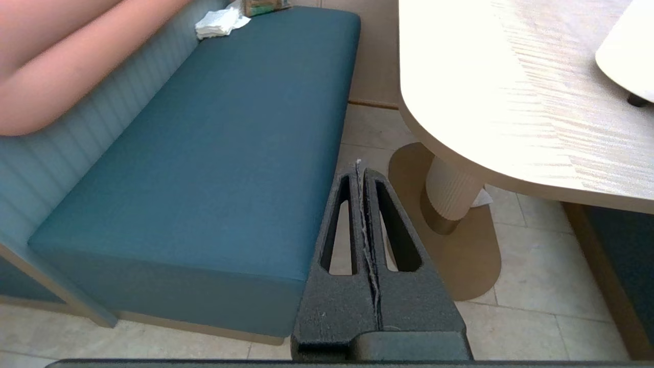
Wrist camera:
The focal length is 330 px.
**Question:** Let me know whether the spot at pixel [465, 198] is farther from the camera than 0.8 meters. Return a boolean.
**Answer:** true

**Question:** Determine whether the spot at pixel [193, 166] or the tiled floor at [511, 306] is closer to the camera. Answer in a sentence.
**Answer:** Of the spot at pixel [193, 166] and the tiled floor at [511, 306], the lower depth value goes to the spot at pixel [193, 166].

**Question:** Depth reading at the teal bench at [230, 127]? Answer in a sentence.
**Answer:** The distance between the lens and the teal bench at [230, 127] is 0.769 meters.

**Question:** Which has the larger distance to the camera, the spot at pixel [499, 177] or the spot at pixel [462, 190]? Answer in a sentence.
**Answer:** Between the spot at pixel [462, 190] and the spot at pixel [499, 177], the one that lies farther from the camera is the spot at pixel [462, 190].

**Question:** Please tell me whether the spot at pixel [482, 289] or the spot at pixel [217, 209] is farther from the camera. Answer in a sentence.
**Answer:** Comparing how far the spot at pixel [482, 289] and the spot at pixel [217, 209] are from the camera, the farther is the spot at pixel [482, 289].

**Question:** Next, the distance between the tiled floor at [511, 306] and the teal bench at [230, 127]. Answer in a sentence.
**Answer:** The teal bench at [230, 127] lies at a distance from the tiled floor at [511, 306] of about 0.988 meters.

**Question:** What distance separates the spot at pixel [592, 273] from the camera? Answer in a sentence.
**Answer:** The depth of the spot at pixel [592, 273] is 1.119 meters.

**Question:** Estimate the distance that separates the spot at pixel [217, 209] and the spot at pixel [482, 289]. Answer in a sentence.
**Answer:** Taking depth into account, the spot at pixel [217, 209] and the spot at pixel [482, 289] are 0.858 meters apart.

